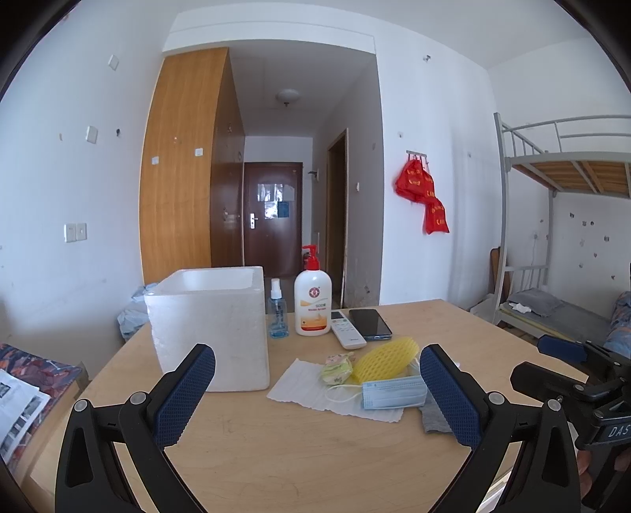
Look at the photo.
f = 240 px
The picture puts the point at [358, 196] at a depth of 2.18 m.
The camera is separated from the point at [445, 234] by 1.88 m.
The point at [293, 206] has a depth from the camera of 4.09 m.
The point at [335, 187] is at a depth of 3.02 m.
